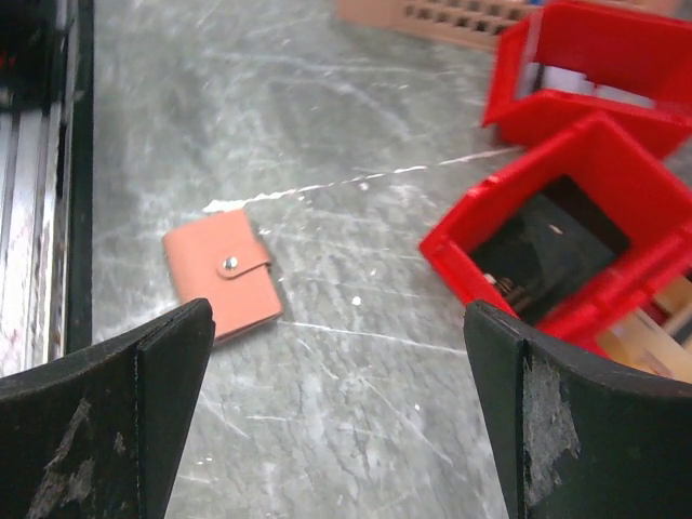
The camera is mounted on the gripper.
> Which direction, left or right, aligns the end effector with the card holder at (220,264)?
To center on the card holder at (220,264), the arm must translate left.
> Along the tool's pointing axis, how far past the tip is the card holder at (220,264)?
Ignoring sideways offset, the card holder at (220,264) is ahead of the fingertips along the tool axis by 13.5 cm.
